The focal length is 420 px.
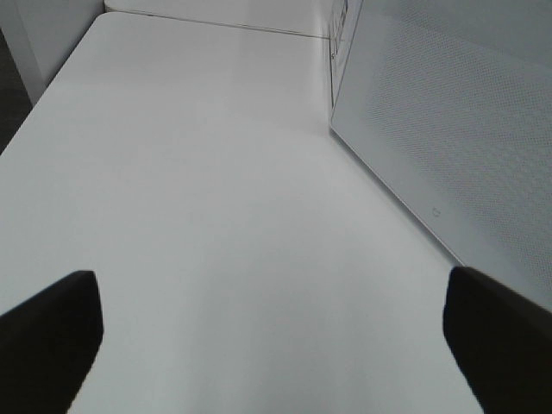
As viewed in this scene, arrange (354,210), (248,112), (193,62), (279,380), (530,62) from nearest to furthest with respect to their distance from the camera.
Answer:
1. (530,62)
2. (279,380)
3. (354,210)
4. (248,112)
5. (193,62)

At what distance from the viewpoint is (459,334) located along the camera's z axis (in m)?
0.114

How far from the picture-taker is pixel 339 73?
502mm

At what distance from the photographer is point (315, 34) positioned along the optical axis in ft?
2.255

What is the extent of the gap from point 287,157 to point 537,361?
0.407 metres

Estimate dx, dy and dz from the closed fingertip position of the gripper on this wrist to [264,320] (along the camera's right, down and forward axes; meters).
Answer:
(-0.008, 0.075, 0.225)

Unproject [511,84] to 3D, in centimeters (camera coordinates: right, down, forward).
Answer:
(16.1, -7.0, 29.1)

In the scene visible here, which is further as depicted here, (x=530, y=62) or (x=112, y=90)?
(x=112, y=90)

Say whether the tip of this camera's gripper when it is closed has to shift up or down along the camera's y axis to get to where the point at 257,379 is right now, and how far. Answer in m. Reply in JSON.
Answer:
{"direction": "down", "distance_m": 0.109}

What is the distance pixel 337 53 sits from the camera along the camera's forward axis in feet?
1.811

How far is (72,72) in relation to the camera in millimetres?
553

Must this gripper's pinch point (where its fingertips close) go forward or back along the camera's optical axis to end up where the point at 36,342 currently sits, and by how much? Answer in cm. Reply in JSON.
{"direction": "back", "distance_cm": 3.1}

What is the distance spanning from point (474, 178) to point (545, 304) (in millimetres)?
103

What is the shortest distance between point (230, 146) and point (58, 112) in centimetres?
20.4

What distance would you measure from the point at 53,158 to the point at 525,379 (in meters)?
0.461

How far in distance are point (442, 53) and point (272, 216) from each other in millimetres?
207

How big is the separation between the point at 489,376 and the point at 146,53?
600 mm

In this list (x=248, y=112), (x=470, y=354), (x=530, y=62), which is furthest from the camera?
(x=248, y=112)

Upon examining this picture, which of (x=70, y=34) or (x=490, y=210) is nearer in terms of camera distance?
(x=490, y=210)

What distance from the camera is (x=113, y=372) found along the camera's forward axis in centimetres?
30.9

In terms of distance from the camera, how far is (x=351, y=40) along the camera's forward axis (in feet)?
1.458

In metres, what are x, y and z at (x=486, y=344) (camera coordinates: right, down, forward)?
(0.050, 0.037, 0.102)

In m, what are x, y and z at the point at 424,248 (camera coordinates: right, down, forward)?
(0.146, 0.058, 0.414)

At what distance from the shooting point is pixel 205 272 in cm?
37.0

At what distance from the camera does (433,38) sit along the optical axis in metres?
0.343

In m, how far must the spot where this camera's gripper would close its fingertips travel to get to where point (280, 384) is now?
0.223

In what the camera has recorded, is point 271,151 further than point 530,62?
Yes
